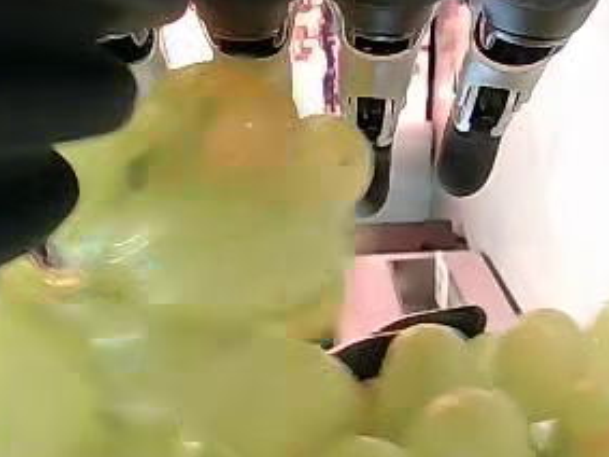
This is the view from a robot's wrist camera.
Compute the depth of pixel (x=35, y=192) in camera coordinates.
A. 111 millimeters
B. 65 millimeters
B.
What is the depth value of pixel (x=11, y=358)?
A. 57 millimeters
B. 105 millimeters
B.
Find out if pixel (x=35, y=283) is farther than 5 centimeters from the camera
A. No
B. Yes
B.
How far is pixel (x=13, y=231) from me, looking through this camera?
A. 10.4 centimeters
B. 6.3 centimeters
B.
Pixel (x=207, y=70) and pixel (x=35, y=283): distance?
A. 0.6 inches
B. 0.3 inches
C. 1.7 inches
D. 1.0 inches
C.
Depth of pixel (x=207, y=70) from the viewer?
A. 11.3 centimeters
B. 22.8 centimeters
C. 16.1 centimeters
A.
